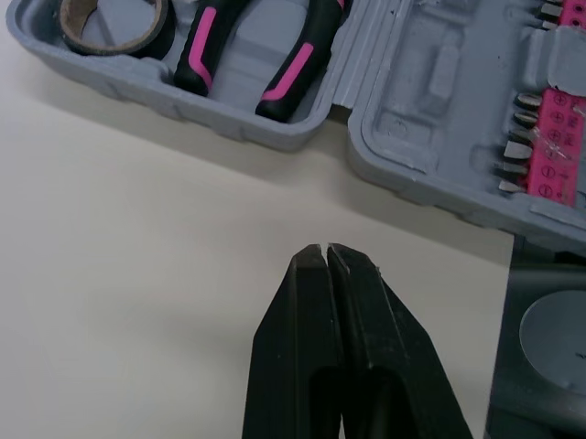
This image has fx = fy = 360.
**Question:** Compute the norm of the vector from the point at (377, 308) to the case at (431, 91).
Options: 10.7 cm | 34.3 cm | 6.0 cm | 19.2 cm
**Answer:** 10.7 cm

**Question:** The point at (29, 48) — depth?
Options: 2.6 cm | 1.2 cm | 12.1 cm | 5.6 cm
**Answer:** 12.1 cm

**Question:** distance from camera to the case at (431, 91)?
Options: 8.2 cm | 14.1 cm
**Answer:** 14.1 cm

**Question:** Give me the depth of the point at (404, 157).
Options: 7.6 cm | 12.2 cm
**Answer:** 12.2 cm

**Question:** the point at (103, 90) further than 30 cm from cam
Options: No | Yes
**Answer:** No

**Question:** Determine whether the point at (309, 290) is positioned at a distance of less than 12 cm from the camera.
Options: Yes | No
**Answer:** Yes

